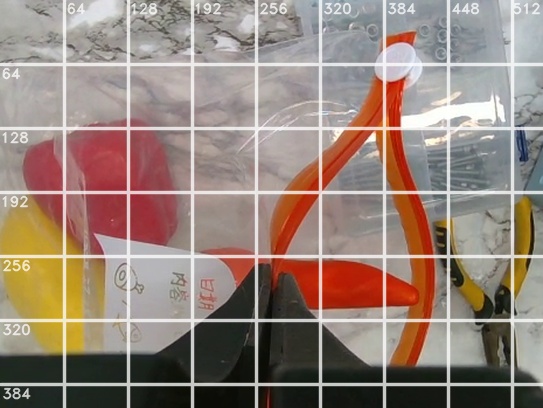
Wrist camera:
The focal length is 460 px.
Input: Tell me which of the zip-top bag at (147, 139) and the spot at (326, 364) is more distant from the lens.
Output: The zip-top bag at (147, 139)
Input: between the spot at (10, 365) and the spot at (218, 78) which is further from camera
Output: The spot at (218, 78)
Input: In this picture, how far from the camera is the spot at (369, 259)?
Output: About 35.1 centimeters
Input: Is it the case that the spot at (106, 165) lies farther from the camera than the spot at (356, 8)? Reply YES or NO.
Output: NO
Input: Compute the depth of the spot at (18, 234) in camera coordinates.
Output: About 27.9 centimeters
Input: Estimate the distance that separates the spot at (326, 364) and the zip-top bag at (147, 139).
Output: About 23.2 centimeters
